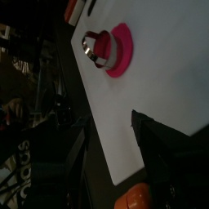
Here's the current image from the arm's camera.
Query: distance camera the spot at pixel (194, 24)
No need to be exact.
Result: 17 cm.
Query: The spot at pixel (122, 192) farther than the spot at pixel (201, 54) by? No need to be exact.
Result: 10 cm behind.
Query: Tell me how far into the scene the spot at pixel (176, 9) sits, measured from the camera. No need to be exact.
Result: Its depth is about 19 cm.
